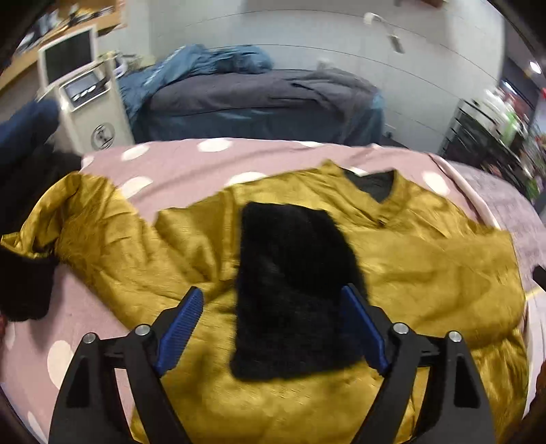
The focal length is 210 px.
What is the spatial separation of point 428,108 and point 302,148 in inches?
47.33

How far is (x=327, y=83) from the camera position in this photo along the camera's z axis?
24.37 inches

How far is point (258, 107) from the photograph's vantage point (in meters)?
0.740

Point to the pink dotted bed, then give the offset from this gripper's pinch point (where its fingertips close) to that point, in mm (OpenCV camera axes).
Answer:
[177, 160], offset (-179, -170, 226)

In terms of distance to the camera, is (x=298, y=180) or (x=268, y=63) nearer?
(x=298, y=180)

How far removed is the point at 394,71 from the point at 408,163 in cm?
103.6

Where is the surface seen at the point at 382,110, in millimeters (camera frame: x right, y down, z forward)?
(460, -502, 680)

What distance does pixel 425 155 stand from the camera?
0.394 meters

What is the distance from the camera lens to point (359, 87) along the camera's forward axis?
618 mm

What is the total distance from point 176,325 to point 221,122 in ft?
3.198

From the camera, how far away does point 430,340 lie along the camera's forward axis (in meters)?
0.060

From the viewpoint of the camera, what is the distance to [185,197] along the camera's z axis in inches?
11.12

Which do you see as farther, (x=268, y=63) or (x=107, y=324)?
(x=268, y=63)

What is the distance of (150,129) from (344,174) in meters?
1.303

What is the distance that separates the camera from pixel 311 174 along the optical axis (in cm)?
26.8

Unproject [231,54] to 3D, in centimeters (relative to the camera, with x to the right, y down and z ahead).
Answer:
(-25.8, -113.4, 97.2)

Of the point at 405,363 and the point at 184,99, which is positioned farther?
the point at 184,99

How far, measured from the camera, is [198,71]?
42.61 inches
